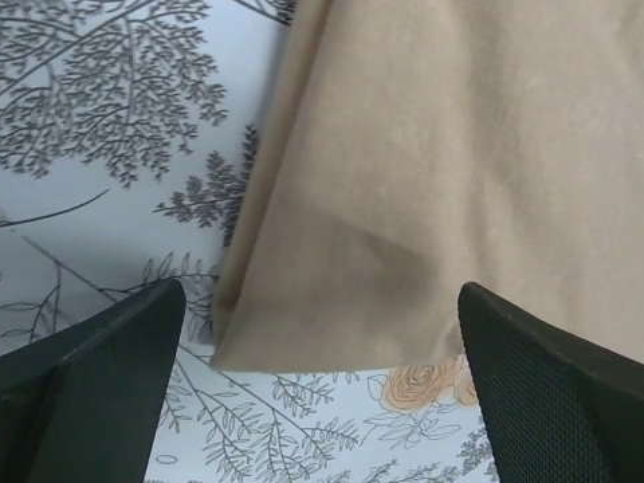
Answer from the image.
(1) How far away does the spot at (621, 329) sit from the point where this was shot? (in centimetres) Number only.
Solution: 21.9
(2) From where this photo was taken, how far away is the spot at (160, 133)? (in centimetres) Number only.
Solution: 12.9
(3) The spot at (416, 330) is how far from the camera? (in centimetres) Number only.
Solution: 17.0
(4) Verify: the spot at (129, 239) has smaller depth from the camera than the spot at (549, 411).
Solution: No
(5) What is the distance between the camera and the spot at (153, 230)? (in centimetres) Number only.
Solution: 14.0
